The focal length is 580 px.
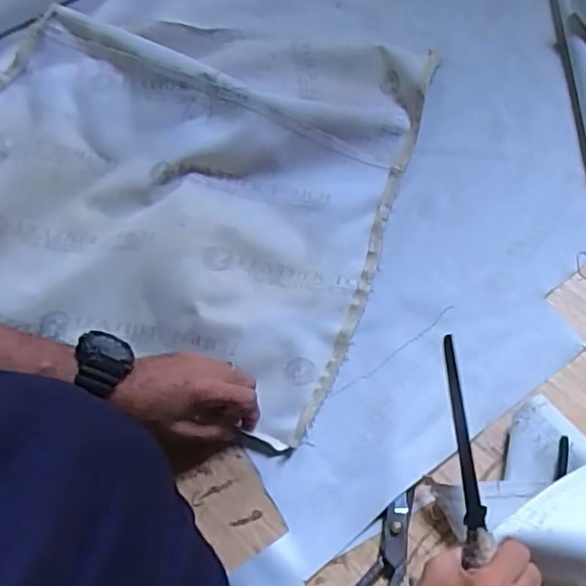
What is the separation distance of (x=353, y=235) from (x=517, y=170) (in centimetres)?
22.3

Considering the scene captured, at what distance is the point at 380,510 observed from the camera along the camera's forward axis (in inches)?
21.86

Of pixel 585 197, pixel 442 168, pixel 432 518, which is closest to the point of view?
pixel 432 518

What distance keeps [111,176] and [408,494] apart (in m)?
0.52

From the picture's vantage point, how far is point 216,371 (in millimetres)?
592

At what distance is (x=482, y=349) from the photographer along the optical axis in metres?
0.60

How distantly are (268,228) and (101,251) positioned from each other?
18.9 centimetres

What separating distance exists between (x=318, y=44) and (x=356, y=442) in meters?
0.53

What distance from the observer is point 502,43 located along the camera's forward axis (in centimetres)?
78.1

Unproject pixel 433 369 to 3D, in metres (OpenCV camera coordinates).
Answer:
(0.151, 0.080, 0.595)

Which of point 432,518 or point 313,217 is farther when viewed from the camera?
point 313,217

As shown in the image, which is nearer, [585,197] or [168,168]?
[585,197]

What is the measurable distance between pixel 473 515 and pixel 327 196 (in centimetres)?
41.8

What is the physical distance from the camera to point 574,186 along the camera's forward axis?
0.65 m

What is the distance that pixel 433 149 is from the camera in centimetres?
72.2

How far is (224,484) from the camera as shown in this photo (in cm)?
60.9

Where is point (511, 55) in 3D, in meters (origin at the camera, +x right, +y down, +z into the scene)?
(0.305, -0.330, 0.764)

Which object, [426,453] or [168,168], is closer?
[426,453]

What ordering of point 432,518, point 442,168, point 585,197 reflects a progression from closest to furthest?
point 432,518 → point 585,197 → point 442,168

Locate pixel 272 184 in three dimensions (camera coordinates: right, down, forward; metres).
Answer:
(-0.016, -0.131, 0.738)

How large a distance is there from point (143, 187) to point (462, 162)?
385mm

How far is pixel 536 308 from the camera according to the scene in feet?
2.00

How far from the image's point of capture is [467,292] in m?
0.64
